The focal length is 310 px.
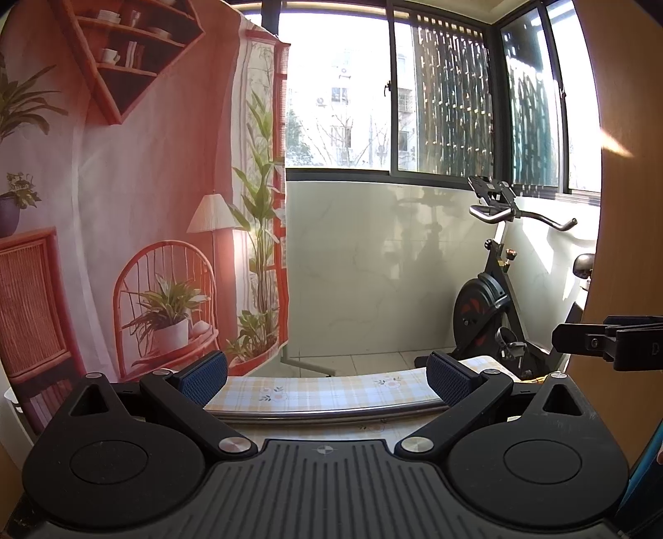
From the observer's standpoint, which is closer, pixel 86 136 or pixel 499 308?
pixel 86 136

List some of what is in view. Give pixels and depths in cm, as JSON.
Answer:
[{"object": "metal rail", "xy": [327, 415], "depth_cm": 55.6}]

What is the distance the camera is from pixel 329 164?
161.2 cm

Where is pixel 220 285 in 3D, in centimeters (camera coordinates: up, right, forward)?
(-1.6, -36.8, 104.6)

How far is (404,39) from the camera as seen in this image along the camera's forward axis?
146.9 centimetres

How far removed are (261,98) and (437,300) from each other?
4.704ft

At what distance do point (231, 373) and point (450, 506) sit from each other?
48.05 inches

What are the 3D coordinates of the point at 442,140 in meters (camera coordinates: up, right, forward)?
(0.883, 0.739, 1.723)

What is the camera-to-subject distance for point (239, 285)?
1.142 metres

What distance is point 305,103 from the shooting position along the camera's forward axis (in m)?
1.491

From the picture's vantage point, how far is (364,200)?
157.6 centimetres

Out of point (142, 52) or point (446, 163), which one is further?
point (446, 163)

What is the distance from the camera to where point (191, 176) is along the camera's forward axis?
847 mm

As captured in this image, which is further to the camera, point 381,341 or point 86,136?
point 381,341

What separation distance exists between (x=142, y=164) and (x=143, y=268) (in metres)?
0.278

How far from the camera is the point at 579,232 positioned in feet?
3.280

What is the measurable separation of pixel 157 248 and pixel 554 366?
1.371m

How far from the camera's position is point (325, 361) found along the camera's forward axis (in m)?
1.698
